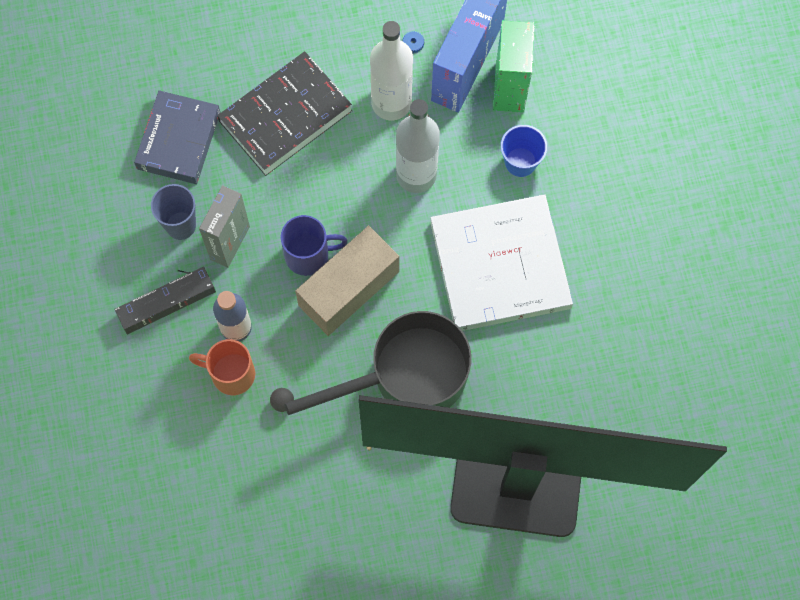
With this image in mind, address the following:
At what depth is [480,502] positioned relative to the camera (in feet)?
8.861

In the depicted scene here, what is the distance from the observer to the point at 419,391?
2.764 meters

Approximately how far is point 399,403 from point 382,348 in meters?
0.511

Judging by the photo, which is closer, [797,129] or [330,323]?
[330,323]

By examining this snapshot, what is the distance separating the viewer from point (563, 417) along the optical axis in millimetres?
2756

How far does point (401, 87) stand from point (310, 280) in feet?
1.269

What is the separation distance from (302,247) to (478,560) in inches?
25.56

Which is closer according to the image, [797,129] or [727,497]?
[727,497]

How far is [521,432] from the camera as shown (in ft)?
7.615

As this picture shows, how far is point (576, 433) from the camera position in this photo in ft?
7.466

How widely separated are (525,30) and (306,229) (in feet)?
1.744

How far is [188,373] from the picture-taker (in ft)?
9.108

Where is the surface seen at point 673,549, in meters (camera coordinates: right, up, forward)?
(0.473, -0.431, 2.689)

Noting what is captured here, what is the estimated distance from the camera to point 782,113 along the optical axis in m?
2.928

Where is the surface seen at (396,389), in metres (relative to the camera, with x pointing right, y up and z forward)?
(-0.006, -0.159, 2.765)

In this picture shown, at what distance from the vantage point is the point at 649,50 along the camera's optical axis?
2965mm
